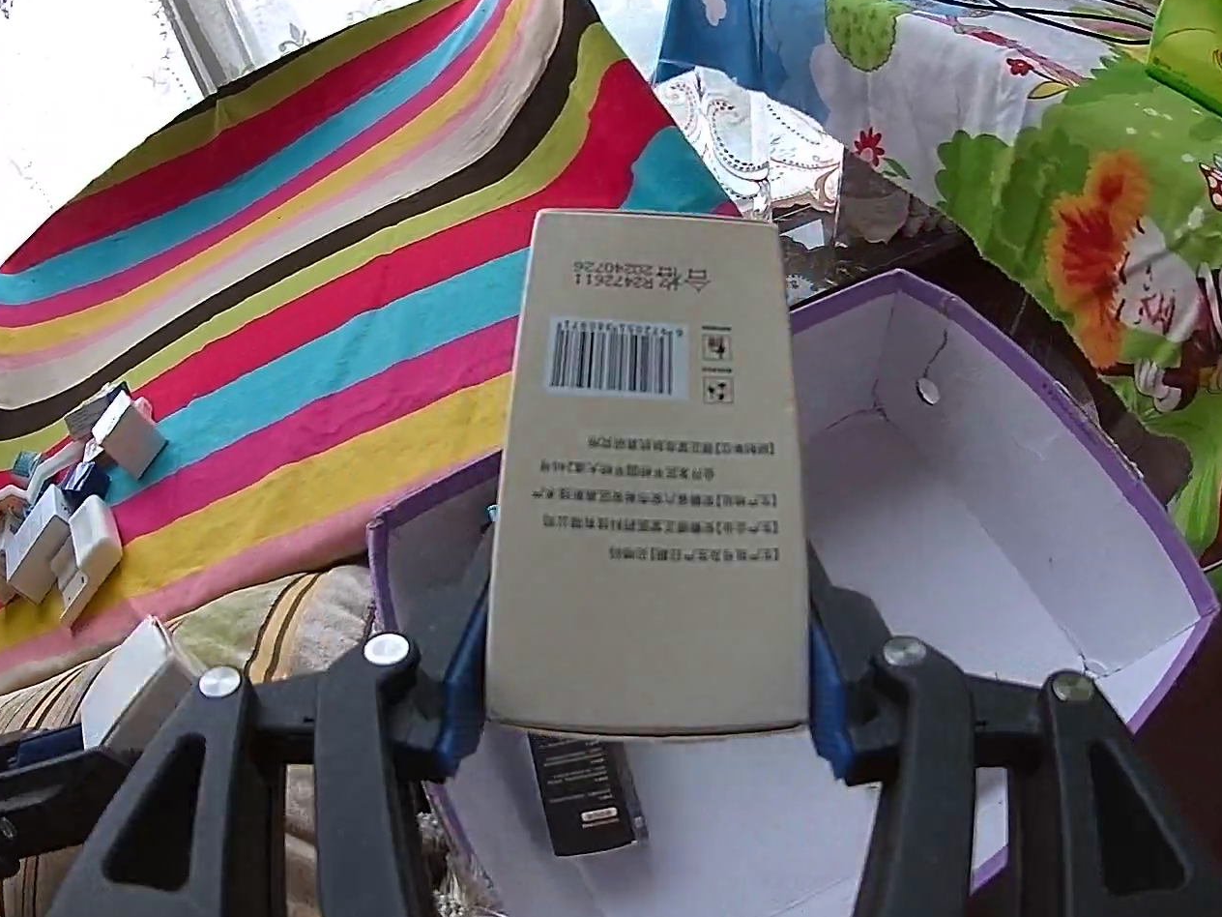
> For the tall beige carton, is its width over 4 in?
nope
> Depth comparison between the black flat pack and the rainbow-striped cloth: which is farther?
the rainbow-striped cloth
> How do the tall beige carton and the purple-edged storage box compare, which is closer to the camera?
the tall beige carton
